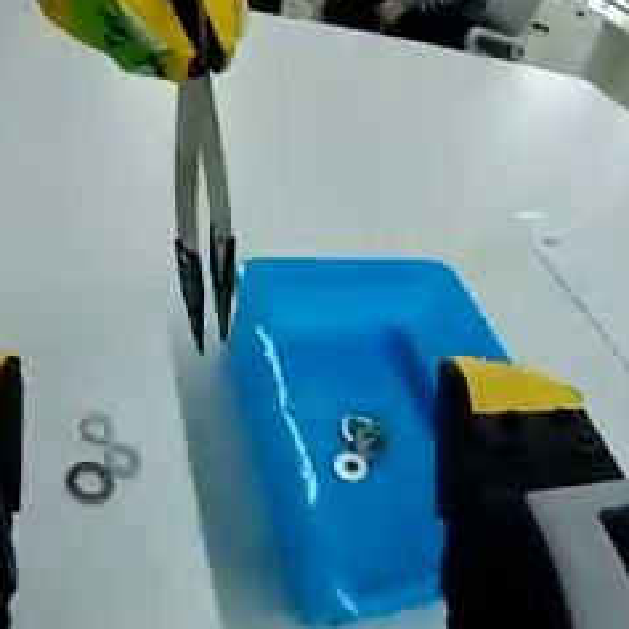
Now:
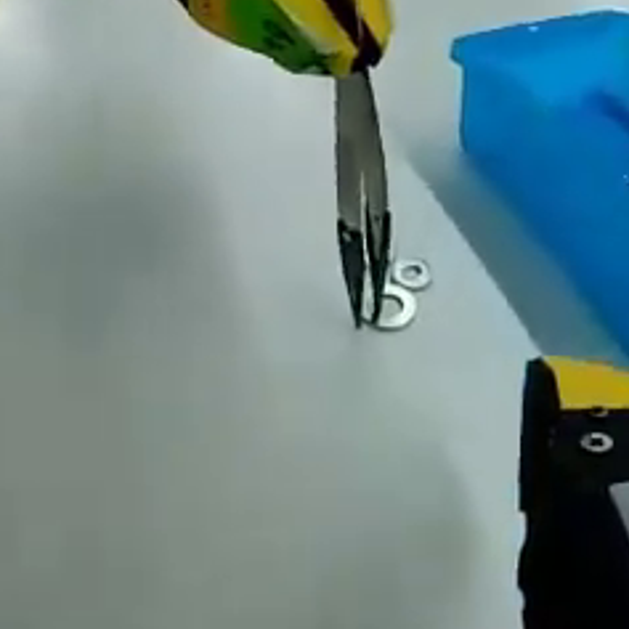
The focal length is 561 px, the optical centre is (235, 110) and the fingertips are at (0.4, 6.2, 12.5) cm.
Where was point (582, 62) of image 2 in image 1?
[379, 303]
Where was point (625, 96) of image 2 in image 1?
[414, 338]
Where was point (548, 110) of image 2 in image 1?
[310, 344]
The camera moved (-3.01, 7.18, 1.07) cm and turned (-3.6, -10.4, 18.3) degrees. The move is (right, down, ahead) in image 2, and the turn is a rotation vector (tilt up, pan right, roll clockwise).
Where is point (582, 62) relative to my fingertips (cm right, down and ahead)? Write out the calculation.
In image 1: (379, 303)
Lens distortion: too large to triangulate
Depth ≈ 25.3 cm
Right of the camera ≈ 18.2 cm
Down from the camera ≈ -2.5 cm
Offset = (right, down, depth) - fingertips = (18.2, -2.5, 25.3) - (0.4, 6.2, 12.5) = (17.8, -8.7, 12.8) cm
Between the fingers? no
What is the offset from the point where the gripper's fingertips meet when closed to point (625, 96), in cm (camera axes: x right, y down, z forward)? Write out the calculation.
In image 1: (414, 338)
Lens distortion: too large to triangulate
Depth ≈ 25.3 cm
Right of the camera ≈ 21.3 cm
Down from the camera ≈ -0.8 cm
Offset = (right, down, depth) - fingertips = (21.3, -0.8, 25.3) - (0.4, 6.2, 12.5) = (20.9, -7.0, 12.8) cm
Between the fingers? no
